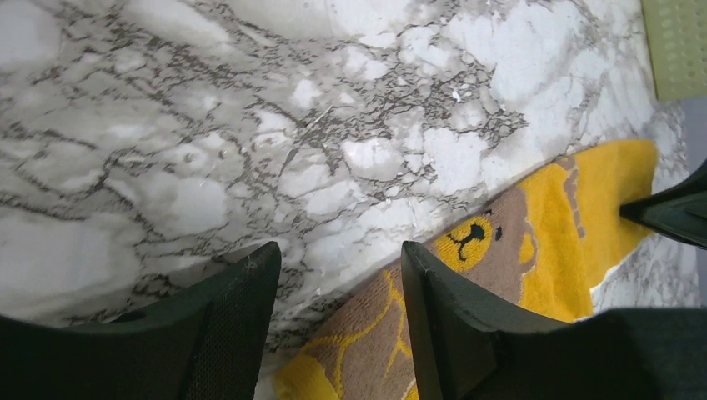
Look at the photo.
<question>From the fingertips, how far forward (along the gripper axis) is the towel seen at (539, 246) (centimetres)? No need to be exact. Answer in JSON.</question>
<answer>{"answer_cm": 7}</answer>
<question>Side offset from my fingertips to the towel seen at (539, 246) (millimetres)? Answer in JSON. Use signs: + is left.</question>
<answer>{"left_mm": -148}</answer>
